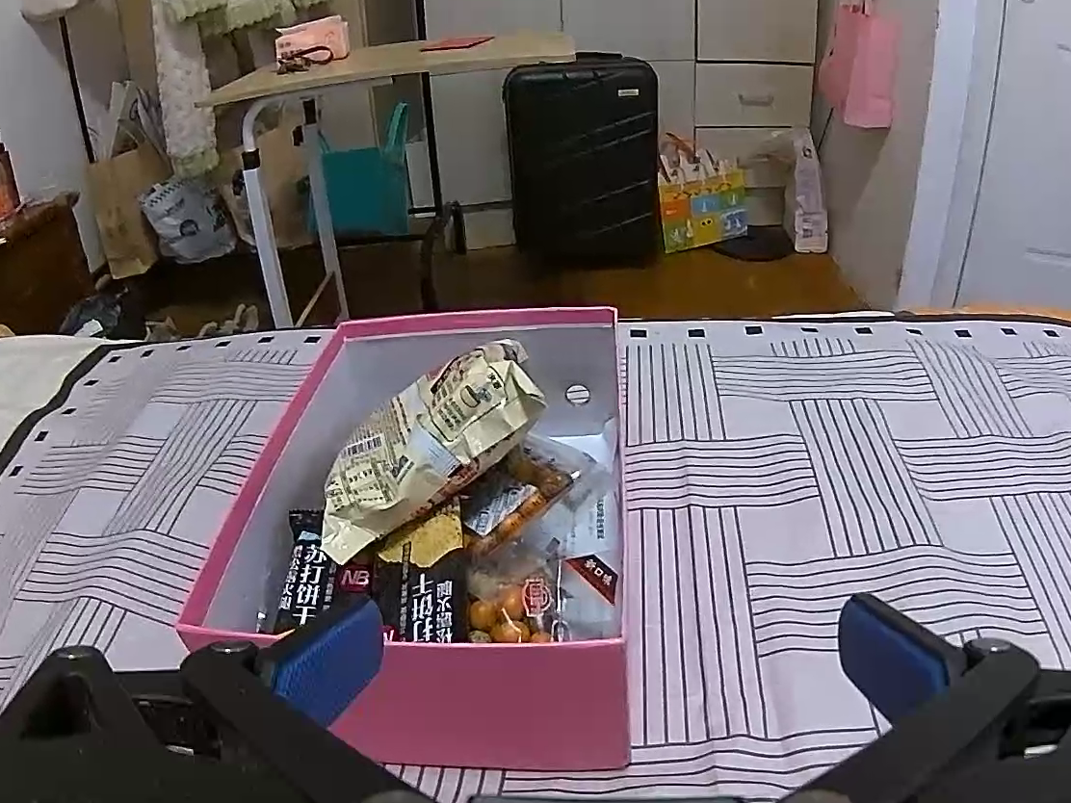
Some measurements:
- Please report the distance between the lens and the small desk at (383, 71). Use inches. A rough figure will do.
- 36 in or so.
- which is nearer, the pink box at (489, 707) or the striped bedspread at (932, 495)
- Should be the pink box.
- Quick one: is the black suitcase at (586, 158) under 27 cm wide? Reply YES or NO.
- NO.
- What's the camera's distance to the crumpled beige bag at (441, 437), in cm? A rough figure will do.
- Looks like 36 cm.
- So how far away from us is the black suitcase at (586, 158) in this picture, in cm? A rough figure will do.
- Looks like 162 cm.
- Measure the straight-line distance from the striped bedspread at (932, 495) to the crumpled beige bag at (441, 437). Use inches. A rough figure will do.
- About 14 in apart.
